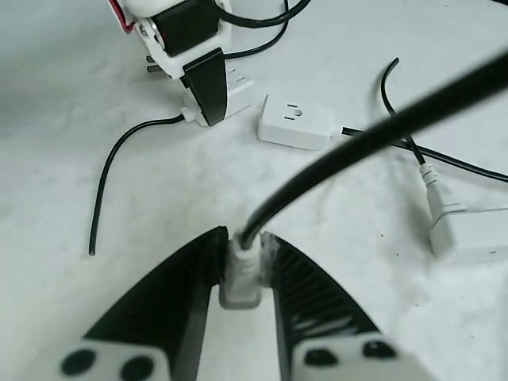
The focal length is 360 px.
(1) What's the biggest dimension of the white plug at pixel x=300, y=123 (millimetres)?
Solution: 50 mm.
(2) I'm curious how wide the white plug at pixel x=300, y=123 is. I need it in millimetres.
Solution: 35 mm.
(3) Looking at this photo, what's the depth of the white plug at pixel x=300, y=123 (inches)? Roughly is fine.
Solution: 10 in.
